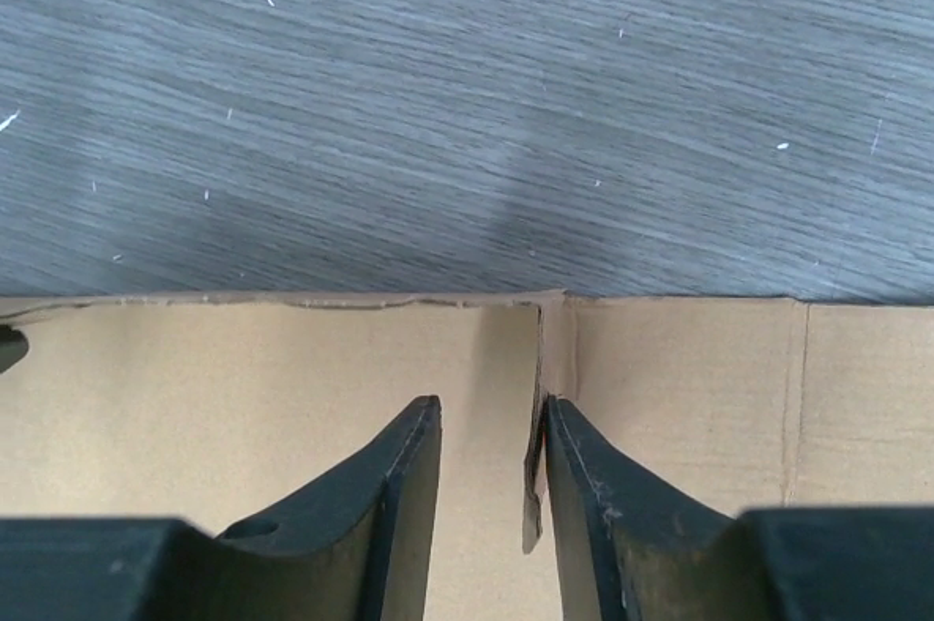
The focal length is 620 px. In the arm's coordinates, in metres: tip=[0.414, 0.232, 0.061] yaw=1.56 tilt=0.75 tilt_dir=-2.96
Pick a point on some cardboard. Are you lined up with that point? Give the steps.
Cardboard: at (198, 407)
Spot straight below the gripper: (514, 370)
Offset right in the picture ≈ -0.114 m
Offset up in the picture ≈ -0.017 m
Picture right, in the arm's axes = (cos(yaw), sin(yaw)) = (cos(1.56), sin(1.56)) = (0.011, 1.000)
Picture up, in the arm's axes = (-sin(yaw), cos(yaw)) = (-1.000, 0.011)
Move = offset right × picture right + offset up × picture up = -0.114 × (0.011, 1.000) + (-0.017) × (-1.000, 0.011) = (0.016, -0.114) m
Goal = tip + move = (0.414, 0.232) + (0.016, -0.114) = (0.430, 0.118) m
Distance to move = √(0.016² + (-0.114)²) = 0.115 m
Lined up (within 0.02 m)? 0.115 ≥ 0.02, so no
